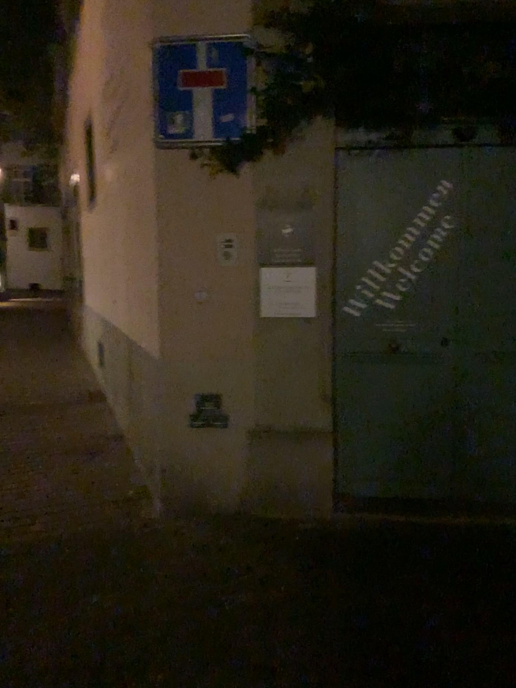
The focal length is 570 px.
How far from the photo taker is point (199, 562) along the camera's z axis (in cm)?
277

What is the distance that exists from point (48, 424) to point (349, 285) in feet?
10.3

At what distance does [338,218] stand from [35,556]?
2.36 meters

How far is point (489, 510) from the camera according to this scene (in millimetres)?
3209

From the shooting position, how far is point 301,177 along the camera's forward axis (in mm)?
3053

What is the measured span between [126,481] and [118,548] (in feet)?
2.95

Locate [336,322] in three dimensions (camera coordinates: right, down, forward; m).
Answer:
(0.44, -0.08, 3.15)

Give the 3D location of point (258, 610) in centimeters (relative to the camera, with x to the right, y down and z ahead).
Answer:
(0, 114, 237)

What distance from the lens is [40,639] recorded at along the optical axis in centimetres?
224

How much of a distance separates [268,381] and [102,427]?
2246 mm

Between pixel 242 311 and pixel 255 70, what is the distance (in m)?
1.27

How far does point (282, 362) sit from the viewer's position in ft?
10.5

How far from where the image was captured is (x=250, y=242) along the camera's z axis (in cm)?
312

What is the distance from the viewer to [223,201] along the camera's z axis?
10.4ft

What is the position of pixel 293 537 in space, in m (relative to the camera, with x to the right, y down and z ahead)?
(0.19, 1.04, 2.95)

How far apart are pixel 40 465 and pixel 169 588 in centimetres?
200

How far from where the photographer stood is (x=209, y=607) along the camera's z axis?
7.86ft

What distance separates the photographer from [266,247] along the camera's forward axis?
10.2 feet
